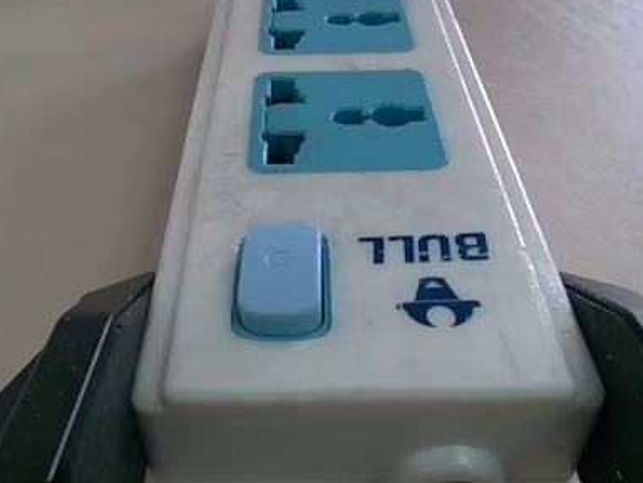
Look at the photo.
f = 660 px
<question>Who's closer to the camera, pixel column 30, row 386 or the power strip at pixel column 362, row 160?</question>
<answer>Pixel column 30, row 386</answer>
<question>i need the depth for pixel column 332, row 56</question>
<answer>5.4 inches</answer>
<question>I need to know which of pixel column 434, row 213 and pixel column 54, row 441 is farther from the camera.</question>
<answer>Pixel column 434, row 213</answer>
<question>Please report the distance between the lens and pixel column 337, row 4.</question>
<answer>6.2 inches</answer>
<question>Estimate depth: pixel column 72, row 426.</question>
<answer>2.5 inches</answer>
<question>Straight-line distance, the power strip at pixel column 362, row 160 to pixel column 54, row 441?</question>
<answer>2.6 inches</answer>
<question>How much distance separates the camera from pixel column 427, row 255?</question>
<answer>3.7 inches</answer>
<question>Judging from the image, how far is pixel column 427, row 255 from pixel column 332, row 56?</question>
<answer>2.4 inches</answer>
